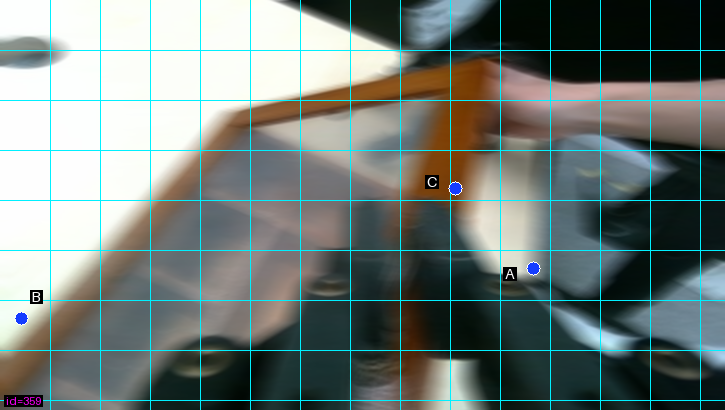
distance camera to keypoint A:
342 millimetres
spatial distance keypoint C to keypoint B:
274 millimetres
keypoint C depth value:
150 millimetres
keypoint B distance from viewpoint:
230 millimetres
